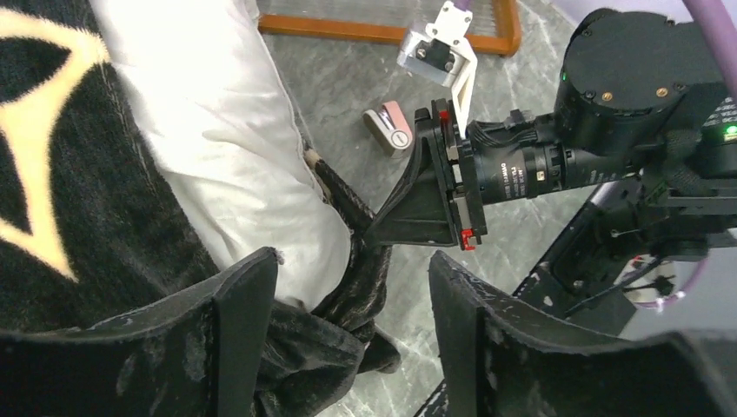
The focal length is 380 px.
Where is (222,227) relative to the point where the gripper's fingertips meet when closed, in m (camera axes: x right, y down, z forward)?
(-0.073, -0.009, 0.054)

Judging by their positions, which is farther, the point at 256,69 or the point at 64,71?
the point at 256,69

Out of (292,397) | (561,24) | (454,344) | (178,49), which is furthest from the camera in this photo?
(561,24)

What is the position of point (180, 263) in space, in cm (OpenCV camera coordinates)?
(-9.3, 2.6, 18.5)

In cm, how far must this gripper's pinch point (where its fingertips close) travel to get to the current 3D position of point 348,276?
16.4

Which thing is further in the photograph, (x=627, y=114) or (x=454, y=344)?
(x=627, y=114)

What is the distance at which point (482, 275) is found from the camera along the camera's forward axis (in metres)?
0.435

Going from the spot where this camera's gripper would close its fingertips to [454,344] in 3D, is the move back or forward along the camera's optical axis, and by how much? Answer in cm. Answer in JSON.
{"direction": "back", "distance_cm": 4.3}

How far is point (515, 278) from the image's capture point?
441mm

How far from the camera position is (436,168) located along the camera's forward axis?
0.259m

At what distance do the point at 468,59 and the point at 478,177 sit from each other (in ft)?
0.253

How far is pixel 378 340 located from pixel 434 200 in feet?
0.557

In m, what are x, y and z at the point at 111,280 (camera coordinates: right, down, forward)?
(-0.119, 0.032, 0.173)

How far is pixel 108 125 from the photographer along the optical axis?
17.5cm

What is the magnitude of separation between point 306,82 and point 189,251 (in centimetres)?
32.8

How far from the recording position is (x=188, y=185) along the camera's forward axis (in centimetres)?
19.5

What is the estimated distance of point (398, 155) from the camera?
0.452 m

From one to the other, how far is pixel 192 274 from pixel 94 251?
0.043m

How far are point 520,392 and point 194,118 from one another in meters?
0.198

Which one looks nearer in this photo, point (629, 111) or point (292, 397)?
point (629, 111)

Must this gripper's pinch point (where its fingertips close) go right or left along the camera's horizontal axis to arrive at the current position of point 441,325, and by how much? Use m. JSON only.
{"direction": "right", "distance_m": 0.030}

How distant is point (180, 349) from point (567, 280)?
465mm

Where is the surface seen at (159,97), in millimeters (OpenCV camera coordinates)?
(-108, -59, 194)

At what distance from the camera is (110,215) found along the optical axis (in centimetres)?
17.2

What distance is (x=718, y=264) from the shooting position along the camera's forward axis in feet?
1.597

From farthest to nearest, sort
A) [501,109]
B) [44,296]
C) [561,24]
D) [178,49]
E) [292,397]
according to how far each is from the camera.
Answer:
[561,24], [501,109], [292,397], [178,49], [44,296]

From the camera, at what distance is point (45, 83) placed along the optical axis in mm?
168
